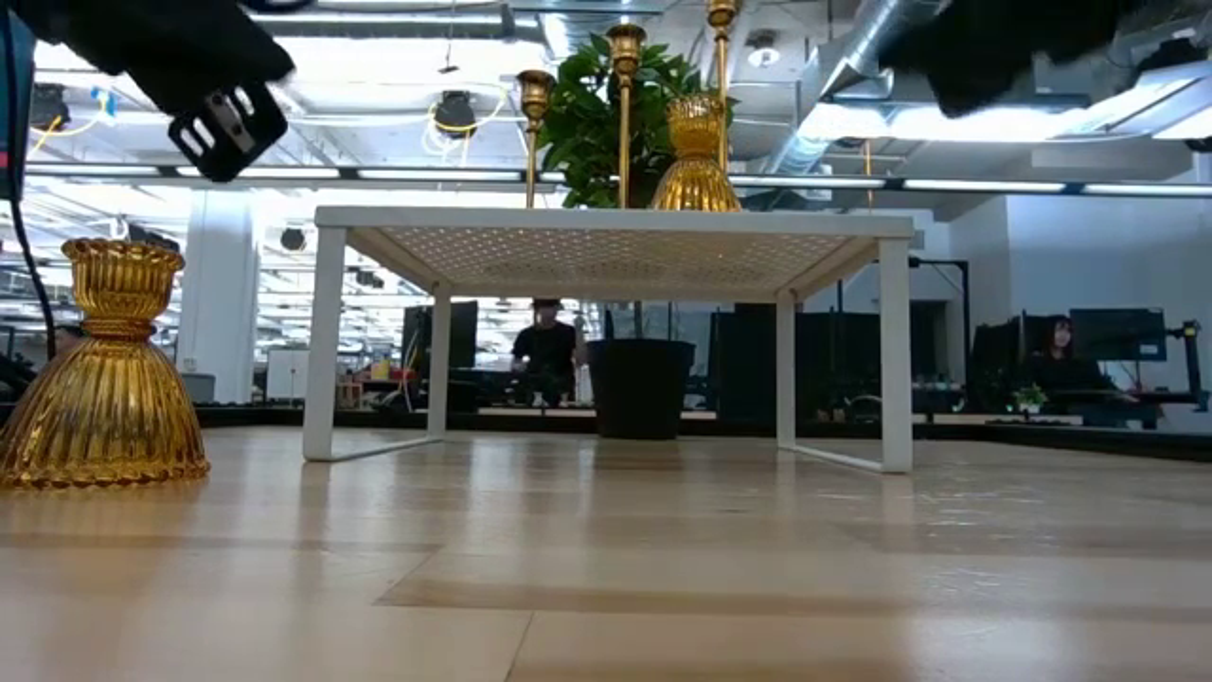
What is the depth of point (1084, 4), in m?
0.251
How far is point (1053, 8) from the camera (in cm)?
26.1
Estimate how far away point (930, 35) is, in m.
0.274
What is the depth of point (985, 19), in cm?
26.9
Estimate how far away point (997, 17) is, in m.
0.269
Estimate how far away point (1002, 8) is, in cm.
26.9
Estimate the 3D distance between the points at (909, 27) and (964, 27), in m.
0.022
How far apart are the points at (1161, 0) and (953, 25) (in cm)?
9.7
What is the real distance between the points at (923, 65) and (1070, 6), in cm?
5.6
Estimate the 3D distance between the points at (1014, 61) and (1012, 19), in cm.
3.0
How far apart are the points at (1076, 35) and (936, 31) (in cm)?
5.5
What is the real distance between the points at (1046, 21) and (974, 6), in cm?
2.9
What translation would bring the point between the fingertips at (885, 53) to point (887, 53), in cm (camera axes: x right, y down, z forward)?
0.0, 0.1, -0.3
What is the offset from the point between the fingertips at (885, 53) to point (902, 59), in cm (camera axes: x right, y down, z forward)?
0.6, 0.5, -0.5
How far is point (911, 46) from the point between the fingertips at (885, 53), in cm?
1.1
